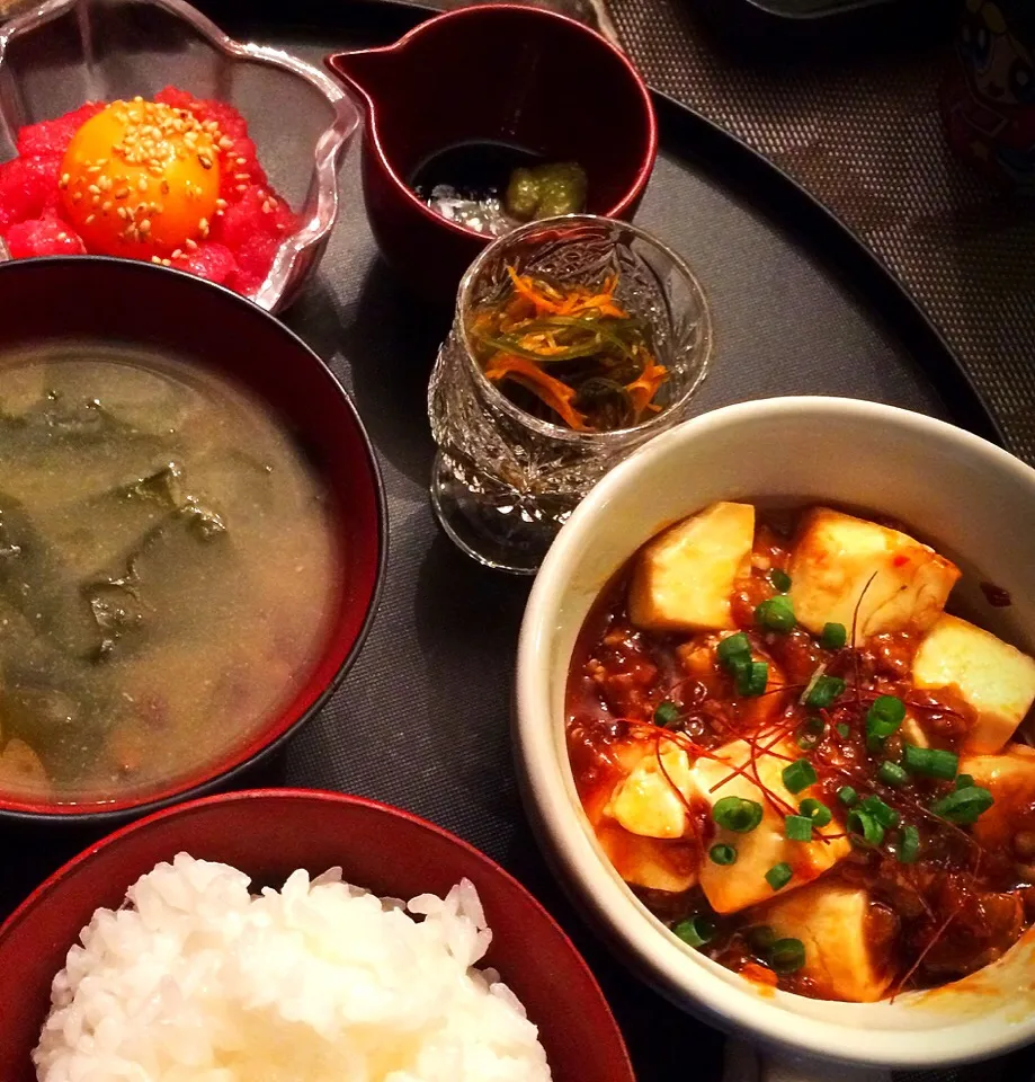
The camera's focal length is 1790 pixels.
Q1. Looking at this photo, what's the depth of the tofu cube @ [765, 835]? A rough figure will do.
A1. Looking through the camera, the tofu cube @ [765, 835] is about 0.35 m away.

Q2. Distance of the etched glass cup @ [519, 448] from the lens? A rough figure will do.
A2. The etched glass cup @ [519, 448] has a depth from the camera of 0.39 m.

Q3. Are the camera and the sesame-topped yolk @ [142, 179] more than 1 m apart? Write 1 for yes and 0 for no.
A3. 0

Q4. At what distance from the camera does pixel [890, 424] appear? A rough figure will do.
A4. In this image, the depth of pixel [890, 424] is roughly 0.37 m.

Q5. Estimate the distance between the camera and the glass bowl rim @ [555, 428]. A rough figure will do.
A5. The camera sees the glass bowl rim @ [555, 428] at a depth of 0.37 m.

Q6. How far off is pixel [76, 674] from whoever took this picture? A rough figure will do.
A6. The picture puts pixel [76, 674] at a depth of 0.37 m.

